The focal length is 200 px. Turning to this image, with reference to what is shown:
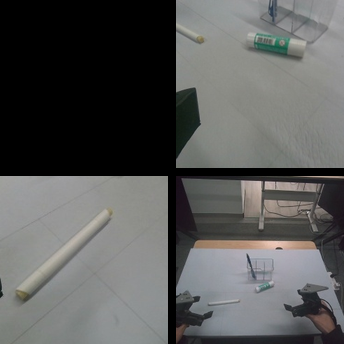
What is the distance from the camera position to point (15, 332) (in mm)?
167

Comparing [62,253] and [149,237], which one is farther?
[149,237]

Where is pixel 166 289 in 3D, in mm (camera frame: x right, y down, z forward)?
(88, 32, 211)

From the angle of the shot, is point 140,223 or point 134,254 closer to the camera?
point 134,254

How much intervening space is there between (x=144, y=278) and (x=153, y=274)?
1.4 cm

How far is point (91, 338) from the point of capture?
17.3 cm

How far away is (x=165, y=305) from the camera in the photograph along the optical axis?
202mm

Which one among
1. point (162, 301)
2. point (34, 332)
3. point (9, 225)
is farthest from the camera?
point (9, 225)

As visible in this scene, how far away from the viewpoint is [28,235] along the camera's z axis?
8.69 inches

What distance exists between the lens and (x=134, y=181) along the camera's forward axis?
29.9 centimetres

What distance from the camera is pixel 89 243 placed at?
0.746 ft

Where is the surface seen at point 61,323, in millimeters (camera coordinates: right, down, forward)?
(-20, 57, 177)

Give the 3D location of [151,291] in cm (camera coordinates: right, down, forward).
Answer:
(7.1, 3.3, 20.7)

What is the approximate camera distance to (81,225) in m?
0.239

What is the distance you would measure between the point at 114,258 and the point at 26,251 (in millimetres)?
95

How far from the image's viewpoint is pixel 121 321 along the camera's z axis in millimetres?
186

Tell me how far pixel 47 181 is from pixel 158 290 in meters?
0.195

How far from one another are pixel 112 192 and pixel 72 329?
0.632ft

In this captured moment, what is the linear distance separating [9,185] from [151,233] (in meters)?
0.188

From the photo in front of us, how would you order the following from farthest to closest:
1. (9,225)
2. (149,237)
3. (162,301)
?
(149,237), (9,225), (162,301)

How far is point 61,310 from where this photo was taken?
0.600ft

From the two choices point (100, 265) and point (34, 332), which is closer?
point (34, 332)
